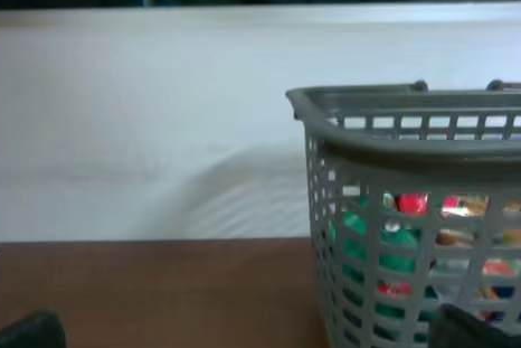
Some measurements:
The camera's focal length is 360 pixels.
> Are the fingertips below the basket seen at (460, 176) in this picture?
yes
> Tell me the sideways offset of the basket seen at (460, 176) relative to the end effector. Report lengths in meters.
0.121 to the right
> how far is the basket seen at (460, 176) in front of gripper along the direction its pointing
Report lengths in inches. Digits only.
4.9
